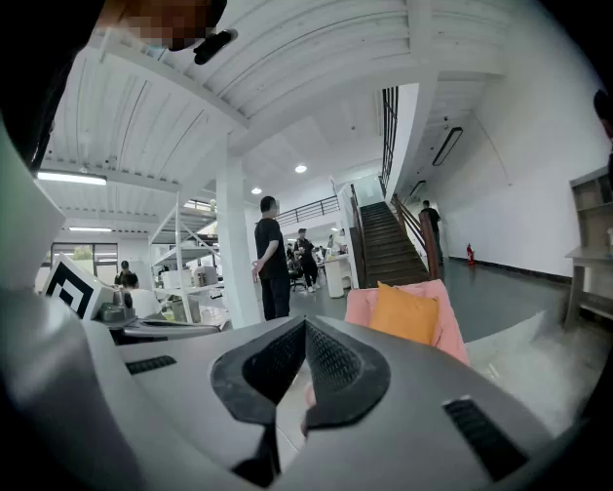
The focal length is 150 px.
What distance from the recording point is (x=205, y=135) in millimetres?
1446

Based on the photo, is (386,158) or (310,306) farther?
(386,158)

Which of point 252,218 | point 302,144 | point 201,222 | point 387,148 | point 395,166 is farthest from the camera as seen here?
point 252,218

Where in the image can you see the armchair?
(445, 317)

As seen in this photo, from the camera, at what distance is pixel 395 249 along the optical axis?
3293 millimetres

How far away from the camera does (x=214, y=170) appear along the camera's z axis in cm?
183.3

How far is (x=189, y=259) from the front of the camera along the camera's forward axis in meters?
1.911

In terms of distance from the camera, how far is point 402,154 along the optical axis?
2.239 metres

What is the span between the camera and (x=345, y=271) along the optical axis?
123.46 inches

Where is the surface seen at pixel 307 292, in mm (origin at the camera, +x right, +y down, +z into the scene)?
(25, 1193, 3664)

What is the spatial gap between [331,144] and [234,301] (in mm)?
6528

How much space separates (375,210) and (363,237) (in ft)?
6.562

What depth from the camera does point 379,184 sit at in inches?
241.97

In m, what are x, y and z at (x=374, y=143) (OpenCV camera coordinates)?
(2.985, -4.432, 5.379)

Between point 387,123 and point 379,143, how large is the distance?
3373mm

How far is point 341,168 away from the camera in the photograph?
21.429ft

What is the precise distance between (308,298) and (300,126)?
5.450 meters
